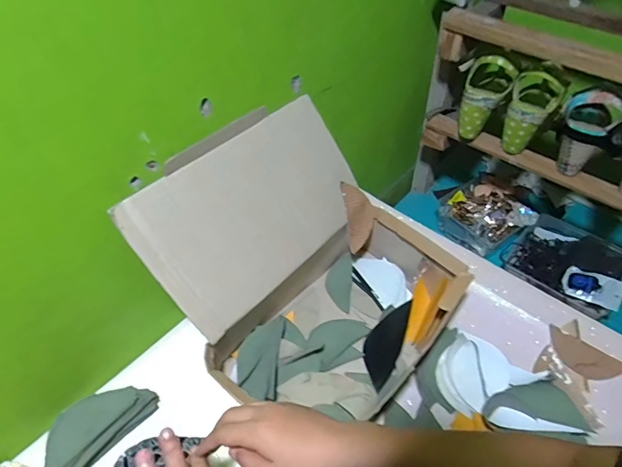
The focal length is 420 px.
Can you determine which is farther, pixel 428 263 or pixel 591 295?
pixel 591 295

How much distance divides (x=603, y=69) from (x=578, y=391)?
446mm

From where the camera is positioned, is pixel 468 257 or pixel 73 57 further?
pixel 468 257

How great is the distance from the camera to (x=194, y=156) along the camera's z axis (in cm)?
51.3

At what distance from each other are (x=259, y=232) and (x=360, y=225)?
0.164 m

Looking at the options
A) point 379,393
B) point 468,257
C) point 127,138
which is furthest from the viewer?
point 468,257

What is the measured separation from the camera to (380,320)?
0.622 m

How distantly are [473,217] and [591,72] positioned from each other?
34.8 centimetres

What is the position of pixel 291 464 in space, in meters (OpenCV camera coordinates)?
(-0.015, 0.188, 0.341)

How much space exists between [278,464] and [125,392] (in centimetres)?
29.9

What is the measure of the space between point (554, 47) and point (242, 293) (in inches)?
21.82

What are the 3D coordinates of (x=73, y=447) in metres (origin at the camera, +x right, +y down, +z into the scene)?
(-0.275, 0.250, 0.509)

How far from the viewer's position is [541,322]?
23.98 inches

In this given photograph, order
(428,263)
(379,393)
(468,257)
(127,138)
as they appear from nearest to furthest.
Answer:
(127,138) → (379,393) → (428,263) → (468,257)

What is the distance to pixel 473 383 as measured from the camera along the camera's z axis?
55.5cm

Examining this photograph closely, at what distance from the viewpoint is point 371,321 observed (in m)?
0.628

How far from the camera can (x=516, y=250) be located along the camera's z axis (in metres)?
0.799

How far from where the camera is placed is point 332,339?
0.616 m

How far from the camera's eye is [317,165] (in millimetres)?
609

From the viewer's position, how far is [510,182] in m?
1.038

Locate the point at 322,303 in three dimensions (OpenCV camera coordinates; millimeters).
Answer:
(19, 111, 662)

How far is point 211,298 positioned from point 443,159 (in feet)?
2.530
